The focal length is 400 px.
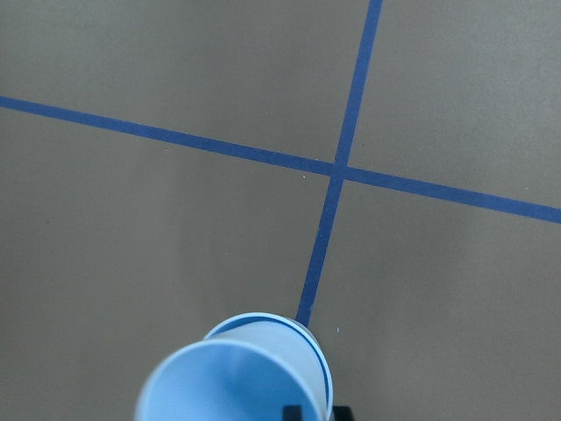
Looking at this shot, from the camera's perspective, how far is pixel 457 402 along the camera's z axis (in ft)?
0.87

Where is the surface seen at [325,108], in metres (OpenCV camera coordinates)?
(0.035, -0.078, 0.314)

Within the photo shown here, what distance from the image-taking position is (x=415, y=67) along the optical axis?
1.007ft

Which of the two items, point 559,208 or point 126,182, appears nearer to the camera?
point 559,208

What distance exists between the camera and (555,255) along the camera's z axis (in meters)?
0.27

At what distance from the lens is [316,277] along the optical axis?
0.966 ft

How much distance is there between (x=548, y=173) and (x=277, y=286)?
0.674ft

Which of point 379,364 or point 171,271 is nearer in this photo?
point 379,364

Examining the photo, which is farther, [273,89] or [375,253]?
[273,89]

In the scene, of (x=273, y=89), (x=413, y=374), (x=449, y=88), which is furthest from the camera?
(x=273, y=89)

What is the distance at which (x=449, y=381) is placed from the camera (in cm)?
26.9

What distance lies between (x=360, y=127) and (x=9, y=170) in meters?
0.30

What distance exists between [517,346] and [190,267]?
9.23 inches

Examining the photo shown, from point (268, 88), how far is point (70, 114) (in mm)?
177

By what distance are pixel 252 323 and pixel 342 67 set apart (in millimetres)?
205

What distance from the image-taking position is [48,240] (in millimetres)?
337

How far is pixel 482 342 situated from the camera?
0.27 metres

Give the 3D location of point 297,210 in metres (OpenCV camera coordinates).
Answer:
(0.013, 0.001, 0.305)

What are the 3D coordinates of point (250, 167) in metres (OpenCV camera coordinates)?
(-0.024, -0.032, 0.316)

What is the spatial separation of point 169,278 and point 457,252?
212 millimetres

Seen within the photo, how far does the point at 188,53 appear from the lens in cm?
34.2

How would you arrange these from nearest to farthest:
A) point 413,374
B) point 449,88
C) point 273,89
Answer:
1. point 413,374
2. point 449,88
3. point 273,89

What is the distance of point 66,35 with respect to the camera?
0.37 meters
